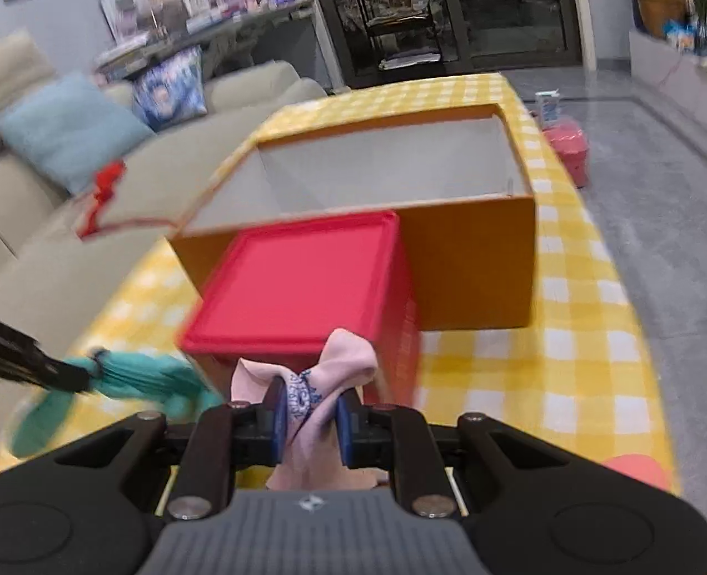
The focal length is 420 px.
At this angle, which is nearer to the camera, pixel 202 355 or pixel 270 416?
pixel 270 416

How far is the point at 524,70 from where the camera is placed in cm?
223.4

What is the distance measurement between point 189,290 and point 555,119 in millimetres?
1106

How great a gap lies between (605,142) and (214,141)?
1395 millimetres

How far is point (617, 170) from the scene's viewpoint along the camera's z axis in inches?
46.10

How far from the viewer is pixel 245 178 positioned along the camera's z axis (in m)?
0.46

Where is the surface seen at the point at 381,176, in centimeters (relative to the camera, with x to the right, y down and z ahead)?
(3.3, -13.0, 47.6)

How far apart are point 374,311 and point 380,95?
845 millimetres

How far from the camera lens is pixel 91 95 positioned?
1.10 m

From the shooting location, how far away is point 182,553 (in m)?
0.05

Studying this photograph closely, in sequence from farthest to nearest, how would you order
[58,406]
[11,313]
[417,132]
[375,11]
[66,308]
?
1. [375,11]
2. [11,313]
3. [66,308]
4. [417,132]
5. [58,406]

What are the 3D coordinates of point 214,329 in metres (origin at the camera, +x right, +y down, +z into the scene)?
(-0.077, 0.024, 0.223)

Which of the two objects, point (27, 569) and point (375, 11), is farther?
point (375, 11)

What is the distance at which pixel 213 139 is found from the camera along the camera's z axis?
0.99m

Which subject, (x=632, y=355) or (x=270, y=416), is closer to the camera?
(x=270, y=416)

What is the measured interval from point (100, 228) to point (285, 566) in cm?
86.5

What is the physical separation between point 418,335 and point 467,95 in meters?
0.67

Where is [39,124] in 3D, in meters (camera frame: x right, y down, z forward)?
(-0.937, -0.503, 0.926)

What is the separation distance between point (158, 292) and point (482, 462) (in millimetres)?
492

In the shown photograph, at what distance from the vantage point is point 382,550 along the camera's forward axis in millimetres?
50

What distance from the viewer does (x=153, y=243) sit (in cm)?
64.2

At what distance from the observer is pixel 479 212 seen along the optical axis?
10.08 inches

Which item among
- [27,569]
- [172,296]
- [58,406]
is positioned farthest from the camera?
[172,296]
